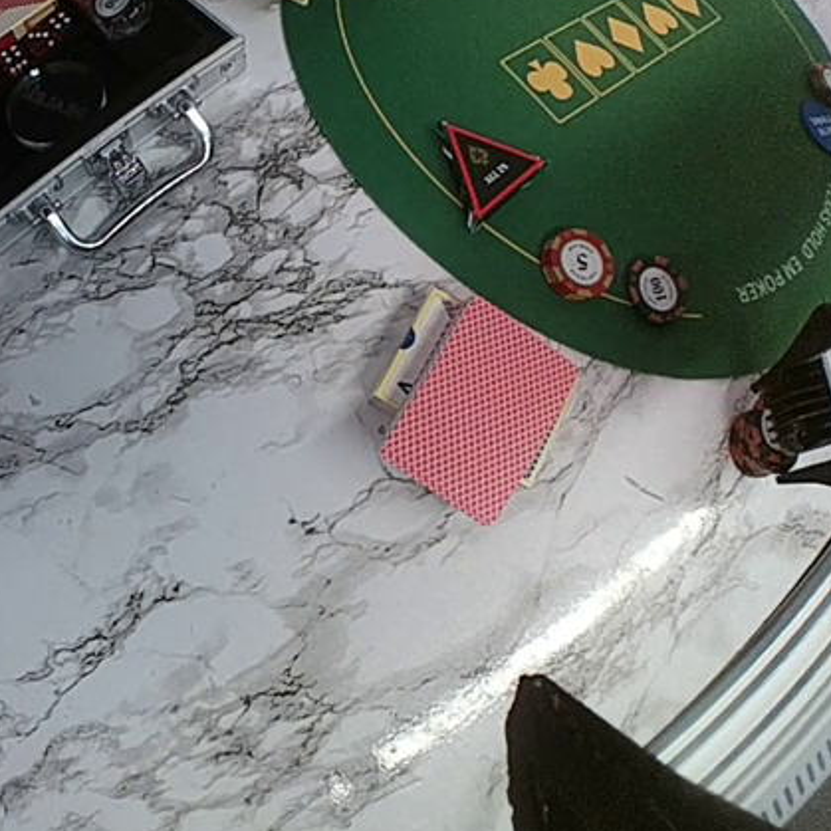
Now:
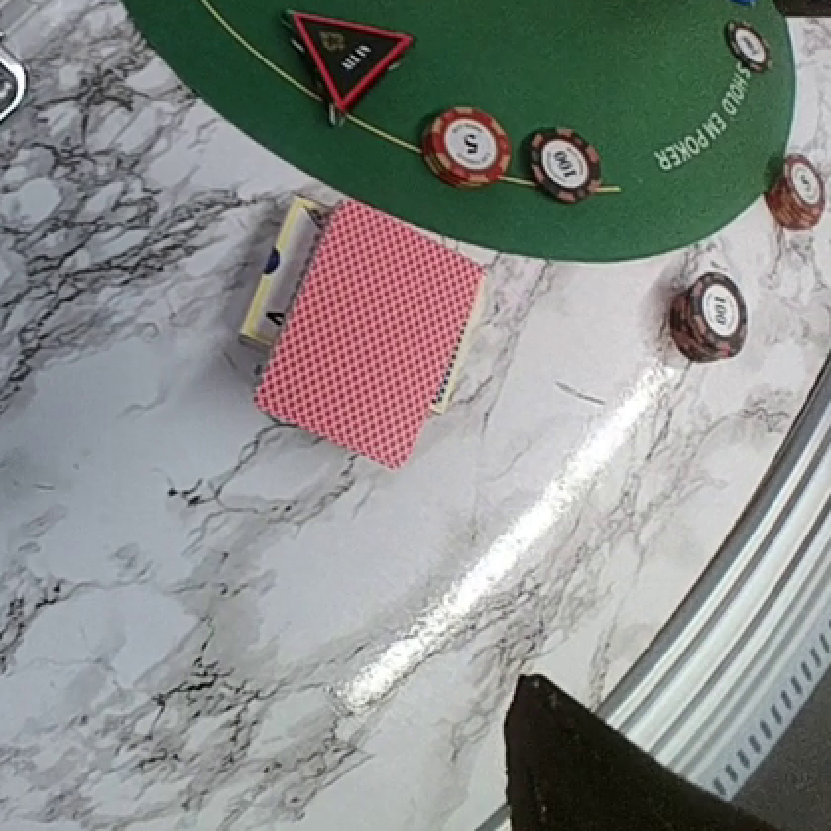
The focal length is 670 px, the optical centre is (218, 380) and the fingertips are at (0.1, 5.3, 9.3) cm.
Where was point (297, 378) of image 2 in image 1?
[419, 439]
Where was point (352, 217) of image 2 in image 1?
[480, 312]
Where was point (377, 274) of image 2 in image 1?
[494, 363]
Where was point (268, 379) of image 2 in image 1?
[395, 436]
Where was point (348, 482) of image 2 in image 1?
[440, 535]
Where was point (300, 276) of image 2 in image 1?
[430, 355]
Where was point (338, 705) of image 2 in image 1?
[399, 728]
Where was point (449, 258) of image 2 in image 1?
[553, 358]
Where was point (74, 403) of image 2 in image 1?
[220, 432]
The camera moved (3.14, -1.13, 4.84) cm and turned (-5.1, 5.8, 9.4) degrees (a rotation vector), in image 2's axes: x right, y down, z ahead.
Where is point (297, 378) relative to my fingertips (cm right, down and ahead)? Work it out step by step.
Match in image 1: (419, 439)
Lens distortion: too large to triangulate
Estimated depth ≈ 24.9 cm
Right of the camera = (x - centre x) * depth / focal length = (297 - 218) * 24.9 / 670 = 2.9 cm
Down from the camera = (y - centre y) * depth / focal length = (378 - 380) * 24.9 / 670 = -0.1 cm
From the fingertips = (right, down, depth) - fingertips = (2.9, -0.1, 24.9) - (0.1, 5.3, 9.3) = (2.8, -5.4, 15.6) cm
If I closed now, would that point be between the fingertips? no
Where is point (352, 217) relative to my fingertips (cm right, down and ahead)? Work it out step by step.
Match in image 1: (480, 312)
Lens distortion: too large to triangulate
Estimated depth ≈ 25.6 cm
Right of the camera ≈ 5.3 cm
Down from the camera ≈ -6.4 cm
From the fingertips = (right, down, depth) - fingertips = (5.3, -6.4, 25.6) - (0.1, 5.3, 9.3) = (5.2, -11.7, 16.3) cm
If I closed now, would that point be between the fingertips? no
